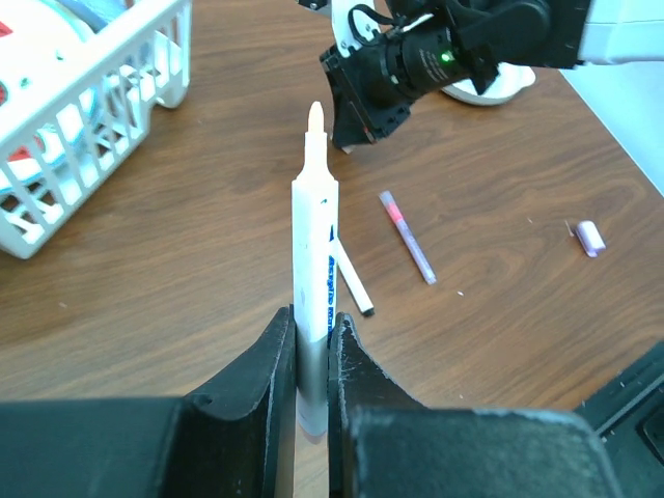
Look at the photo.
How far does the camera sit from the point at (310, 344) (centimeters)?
12.1 centimeters
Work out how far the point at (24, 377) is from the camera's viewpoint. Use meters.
0.311 meters
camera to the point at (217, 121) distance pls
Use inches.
18.2 inches
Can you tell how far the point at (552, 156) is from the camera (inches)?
23.5 inches
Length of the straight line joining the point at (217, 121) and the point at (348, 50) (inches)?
6.9 inches
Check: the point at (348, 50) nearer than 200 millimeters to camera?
No
